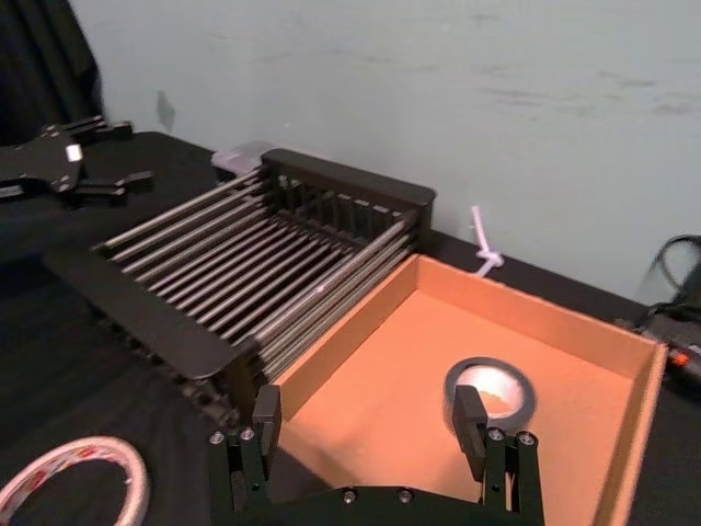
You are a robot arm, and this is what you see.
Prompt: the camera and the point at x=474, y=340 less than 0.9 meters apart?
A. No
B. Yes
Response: B.

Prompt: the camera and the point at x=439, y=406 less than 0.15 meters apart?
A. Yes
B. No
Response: B.

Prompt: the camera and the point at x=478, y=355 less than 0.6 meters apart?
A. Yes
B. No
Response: A.

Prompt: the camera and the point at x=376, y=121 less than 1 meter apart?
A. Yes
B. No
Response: A.

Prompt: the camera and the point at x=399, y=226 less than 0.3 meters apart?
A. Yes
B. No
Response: B.

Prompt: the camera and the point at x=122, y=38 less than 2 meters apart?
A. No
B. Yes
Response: B.

